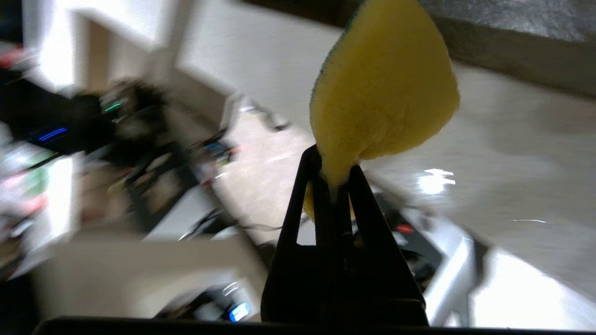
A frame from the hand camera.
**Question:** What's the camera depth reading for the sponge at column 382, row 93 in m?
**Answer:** 0.115

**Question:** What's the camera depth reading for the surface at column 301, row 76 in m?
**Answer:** 0.321

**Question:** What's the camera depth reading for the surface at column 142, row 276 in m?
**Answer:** 0.254

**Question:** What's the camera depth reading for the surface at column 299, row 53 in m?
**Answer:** 0.321

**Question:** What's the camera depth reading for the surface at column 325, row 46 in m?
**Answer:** 0.300

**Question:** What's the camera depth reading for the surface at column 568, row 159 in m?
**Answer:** 0.175

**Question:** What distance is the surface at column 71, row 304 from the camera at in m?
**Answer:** 0.194

